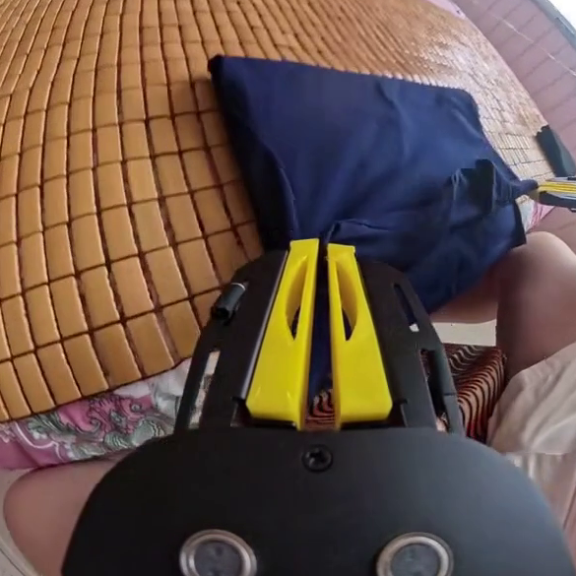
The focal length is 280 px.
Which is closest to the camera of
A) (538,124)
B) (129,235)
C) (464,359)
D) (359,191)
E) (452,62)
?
(129,235)

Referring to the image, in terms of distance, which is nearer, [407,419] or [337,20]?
[407,419]

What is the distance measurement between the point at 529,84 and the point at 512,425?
1.75 metres

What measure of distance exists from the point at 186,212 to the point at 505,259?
0.49m

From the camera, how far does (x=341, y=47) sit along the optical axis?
0.30 metres

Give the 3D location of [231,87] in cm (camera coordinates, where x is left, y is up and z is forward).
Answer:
(5.5, 16.9, 19.7)

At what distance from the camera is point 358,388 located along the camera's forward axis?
68mm

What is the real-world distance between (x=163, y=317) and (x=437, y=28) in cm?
93.2

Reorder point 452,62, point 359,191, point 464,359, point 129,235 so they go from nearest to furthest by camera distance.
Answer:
point 129,235
point 359,191
point 464,359
point 452,62

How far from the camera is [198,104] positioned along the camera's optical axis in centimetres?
20.9

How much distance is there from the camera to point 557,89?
720mm

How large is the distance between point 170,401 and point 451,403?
17.7 cm

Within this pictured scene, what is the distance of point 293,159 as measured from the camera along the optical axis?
219 millimetres

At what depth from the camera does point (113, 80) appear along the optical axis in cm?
18.2

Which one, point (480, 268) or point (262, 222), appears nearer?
point (262, 222)

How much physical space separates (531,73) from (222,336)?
1.88m

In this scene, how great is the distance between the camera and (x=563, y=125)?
79.3 cm

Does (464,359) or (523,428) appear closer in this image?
(523,428)

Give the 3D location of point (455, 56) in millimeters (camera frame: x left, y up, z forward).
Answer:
(-409, 572, 446)

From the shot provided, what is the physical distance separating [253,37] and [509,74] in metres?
1.09

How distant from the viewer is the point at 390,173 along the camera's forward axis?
257 mm

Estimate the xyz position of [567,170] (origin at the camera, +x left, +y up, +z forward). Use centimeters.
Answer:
(-79.6, 30.3, 47.6)

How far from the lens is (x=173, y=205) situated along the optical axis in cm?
19.2
